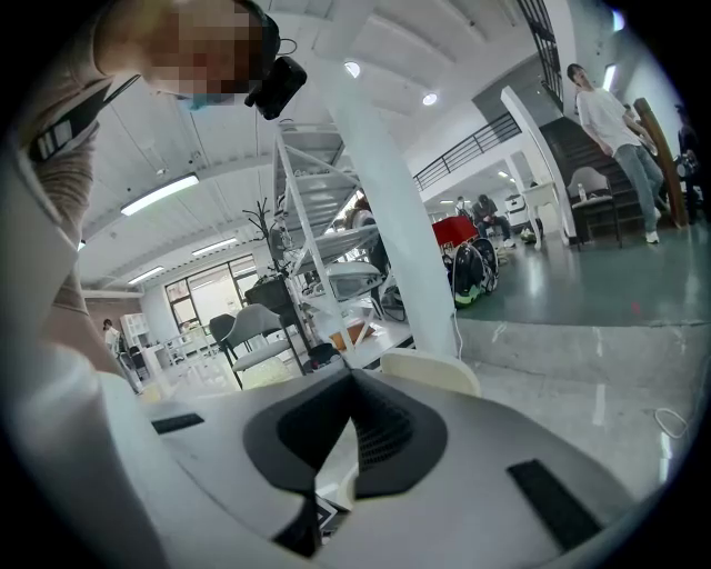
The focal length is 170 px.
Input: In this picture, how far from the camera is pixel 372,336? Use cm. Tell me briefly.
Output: Depth: 134 centimetres.
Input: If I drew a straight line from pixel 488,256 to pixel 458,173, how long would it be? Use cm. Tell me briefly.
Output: About 513 centimetres apart.
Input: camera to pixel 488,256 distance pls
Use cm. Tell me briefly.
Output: The camera is 109 centimetres from pixel 488,256.
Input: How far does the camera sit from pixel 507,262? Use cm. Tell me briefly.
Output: About 144 centimetres from the camera.
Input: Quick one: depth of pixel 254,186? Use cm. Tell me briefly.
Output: About 241 centimetres from the camera.
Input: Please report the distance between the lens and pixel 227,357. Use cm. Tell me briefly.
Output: That's 94 centimetres.
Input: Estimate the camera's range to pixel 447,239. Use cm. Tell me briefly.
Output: Approximately 195 centimetres.
